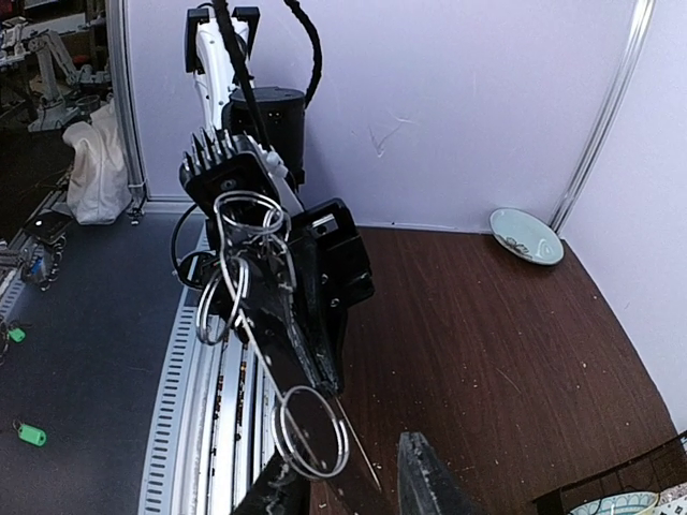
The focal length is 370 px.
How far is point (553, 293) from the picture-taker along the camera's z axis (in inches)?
26.24

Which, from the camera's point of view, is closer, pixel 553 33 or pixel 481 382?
pixel 481 382

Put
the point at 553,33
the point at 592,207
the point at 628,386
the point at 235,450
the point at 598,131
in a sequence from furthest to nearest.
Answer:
1. the point at 592,207
2. the point at 598,131
3. the point at 553,33
4. the point at 628,386
5. the point at 235,450

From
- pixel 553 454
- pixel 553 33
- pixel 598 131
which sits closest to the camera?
pixel 553 454

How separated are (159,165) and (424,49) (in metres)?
0.565

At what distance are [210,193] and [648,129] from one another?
0.829 metres

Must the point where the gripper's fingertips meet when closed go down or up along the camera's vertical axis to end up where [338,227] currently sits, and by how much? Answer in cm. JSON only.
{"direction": "up", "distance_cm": 7.1}

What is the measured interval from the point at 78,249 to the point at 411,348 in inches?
24.98

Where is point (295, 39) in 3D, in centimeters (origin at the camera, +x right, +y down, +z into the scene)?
(-9.0, -36.9, 54.6)

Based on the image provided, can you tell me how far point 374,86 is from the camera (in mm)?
622

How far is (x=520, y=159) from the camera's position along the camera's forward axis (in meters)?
0.750

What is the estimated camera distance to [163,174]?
68.1cm

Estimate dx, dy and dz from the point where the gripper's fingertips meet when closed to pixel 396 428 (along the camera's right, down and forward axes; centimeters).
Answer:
(6.1, 17.0, 34.0)

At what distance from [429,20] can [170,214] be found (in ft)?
2.048

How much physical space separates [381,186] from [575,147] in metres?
0.488

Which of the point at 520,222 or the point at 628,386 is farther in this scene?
the point at 520,222

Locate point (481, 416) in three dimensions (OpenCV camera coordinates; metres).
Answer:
(0.187, 0.228, 0.453)

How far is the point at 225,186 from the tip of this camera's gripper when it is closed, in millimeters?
118

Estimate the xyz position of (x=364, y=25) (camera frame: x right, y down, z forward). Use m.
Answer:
(0.028, -0.394, 0.541)

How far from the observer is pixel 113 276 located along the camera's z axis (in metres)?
0.542

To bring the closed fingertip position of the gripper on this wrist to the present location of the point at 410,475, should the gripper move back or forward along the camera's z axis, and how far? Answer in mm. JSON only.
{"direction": "back", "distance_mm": 22}

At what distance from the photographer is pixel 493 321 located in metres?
0.591

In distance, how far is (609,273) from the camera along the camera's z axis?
0.677 meters

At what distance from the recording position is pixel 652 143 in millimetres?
544

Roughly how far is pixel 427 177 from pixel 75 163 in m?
0.734

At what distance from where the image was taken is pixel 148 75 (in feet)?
1.777

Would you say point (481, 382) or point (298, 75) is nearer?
point (481, 382)
